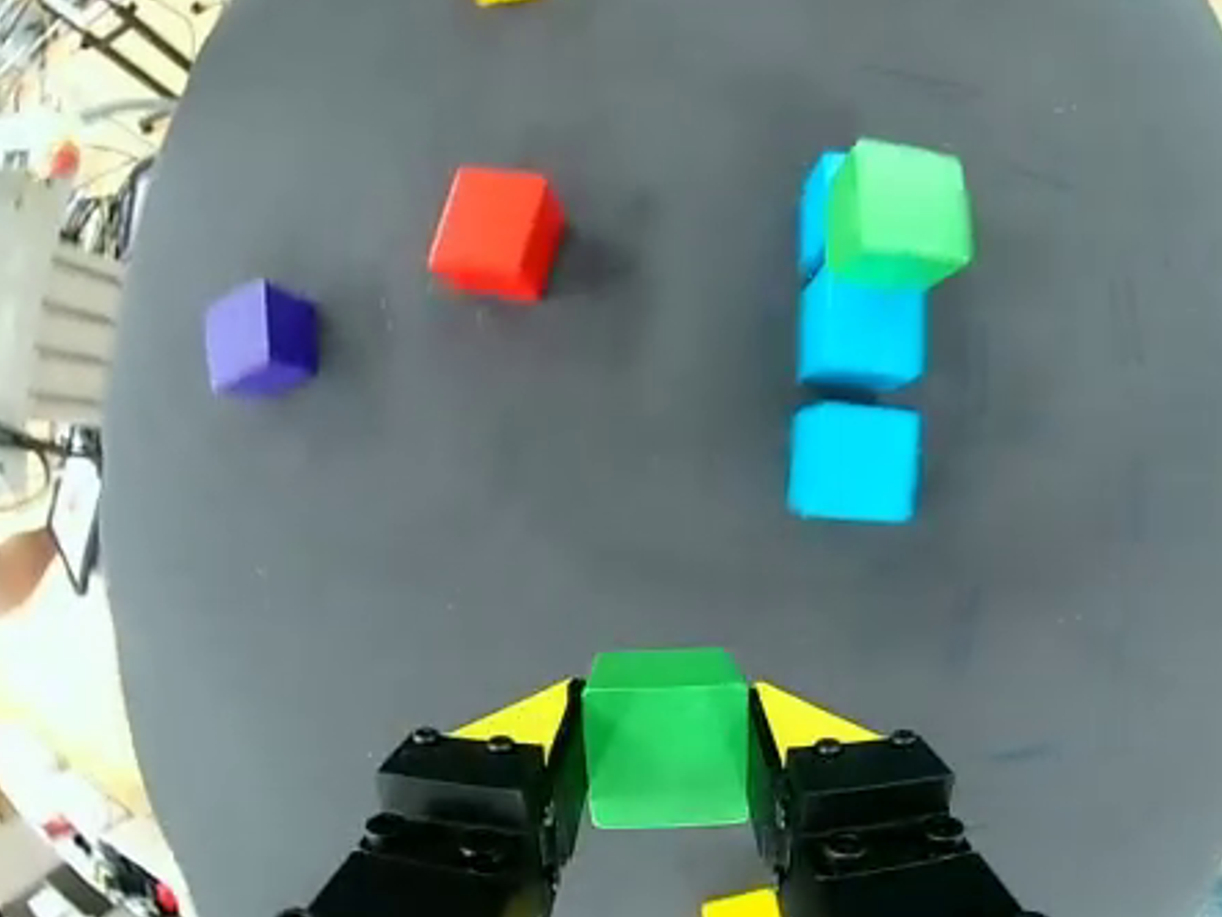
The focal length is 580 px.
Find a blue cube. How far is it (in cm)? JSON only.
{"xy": [854, 455], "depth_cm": 15.3}
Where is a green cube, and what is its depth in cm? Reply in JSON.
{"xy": [664, 711], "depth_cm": 9.4}
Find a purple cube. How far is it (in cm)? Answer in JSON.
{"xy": [262, 331], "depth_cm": 14.6}
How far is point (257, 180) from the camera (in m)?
0.17
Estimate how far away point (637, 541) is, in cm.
18.1
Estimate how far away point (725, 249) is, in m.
0.18
